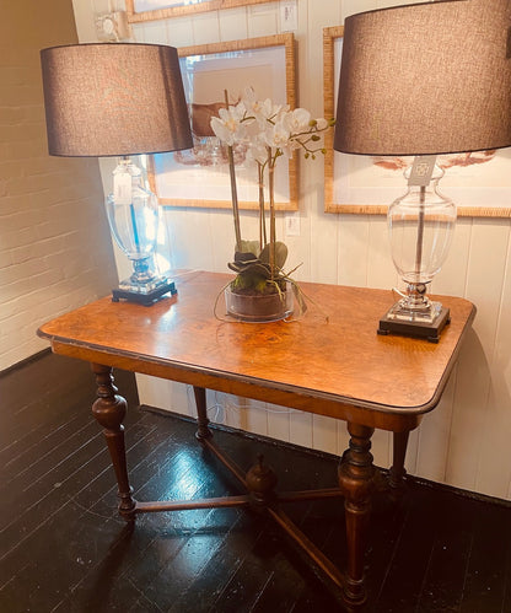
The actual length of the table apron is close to 0.95 meters.
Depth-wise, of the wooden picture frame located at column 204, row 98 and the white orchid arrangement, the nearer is the white orchid arrangement.
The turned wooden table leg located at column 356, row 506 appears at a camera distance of 2.03 meters.
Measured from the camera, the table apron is 1.95 meters away.
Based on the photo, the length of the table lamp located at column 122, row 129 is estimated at 0.78 meters.
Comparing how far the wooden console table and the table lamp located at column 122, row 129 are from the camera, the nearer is the wooden console table.
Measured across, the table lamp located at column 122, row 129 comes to 0.42 meters.
